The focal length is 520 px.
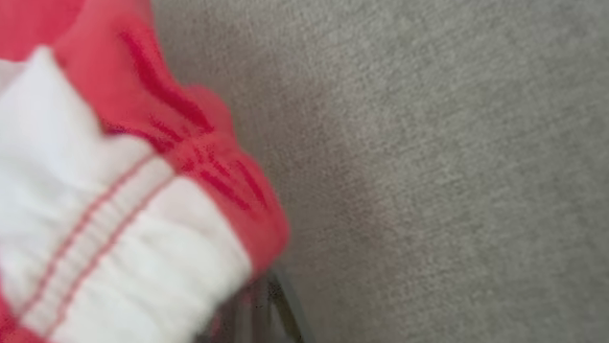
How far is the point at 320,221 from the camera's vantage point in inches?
4.15

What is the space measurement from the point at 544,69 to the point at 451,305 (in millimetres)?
43

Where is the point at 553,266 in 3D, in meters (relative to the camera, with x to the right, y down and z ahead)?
(0.039, 0.015, 0.083)

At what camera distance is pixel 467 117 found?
9.5cm

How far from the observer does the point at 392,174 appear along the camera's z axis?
100 mm

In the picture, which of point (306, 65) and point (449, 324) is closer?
point (449, 324)

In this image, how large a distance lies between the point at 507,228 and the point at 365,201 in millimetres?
26

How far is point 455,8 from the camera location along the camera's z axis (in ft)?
0.332

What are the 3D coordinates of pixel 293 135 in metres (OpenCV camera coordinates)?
(-0.003, -0.008, 0.114)

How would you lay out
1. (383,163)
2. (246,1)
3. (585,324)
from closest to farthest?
(585,324) → (383,163) → (246,1)

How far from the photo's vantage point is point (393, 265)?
9.6cm

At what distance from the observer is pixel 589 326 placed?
0.258 ft

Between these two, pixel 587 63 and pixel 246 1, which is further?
pixel 246 1

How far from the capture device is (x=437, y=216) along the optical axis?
9.4 centimetres

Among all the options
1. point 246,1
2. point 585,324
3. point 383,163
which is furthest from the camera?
point 246,1

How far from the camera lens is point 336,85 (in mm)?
111

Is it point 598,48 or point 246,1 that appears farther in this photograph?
point 246,1

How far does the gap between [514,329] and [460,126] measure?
36 millimetres

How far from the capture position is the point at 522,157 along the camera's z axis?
89mm

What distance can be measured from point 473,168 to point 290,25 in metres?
0.056

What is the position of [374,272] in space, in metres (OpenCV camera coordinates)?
(0.013, 0.019, 0.097)

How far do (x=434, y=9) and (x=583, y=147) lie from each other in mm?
38

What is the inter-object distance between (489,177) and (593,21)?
0.030 metres
